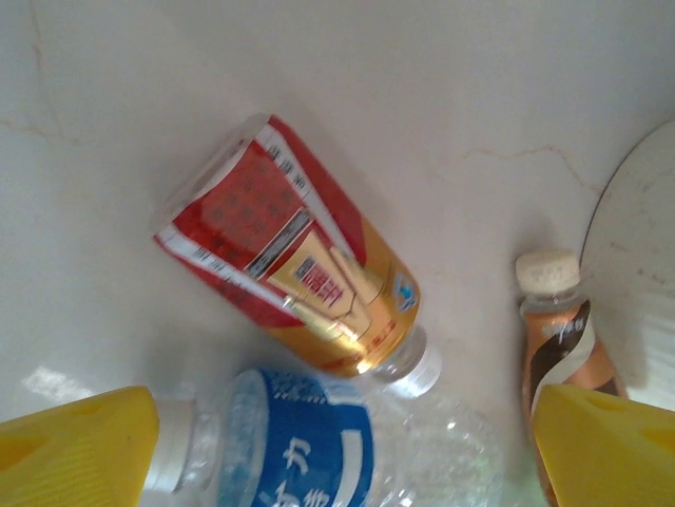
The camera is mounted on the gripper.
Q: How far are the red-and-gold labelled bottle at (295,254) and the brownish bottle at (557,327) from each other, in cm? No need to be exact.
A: 17cm
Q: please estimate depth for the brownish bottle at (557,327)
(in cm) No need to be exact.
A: 23cm
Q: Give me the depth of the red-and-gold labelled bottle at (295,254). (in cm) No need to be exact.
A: 13cm
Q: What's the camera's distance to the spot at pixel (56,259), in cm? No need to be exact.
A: 16cm
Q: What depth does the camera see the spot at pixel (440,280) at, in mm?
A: 228mm
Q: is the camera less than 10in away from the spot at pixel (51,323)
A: yep
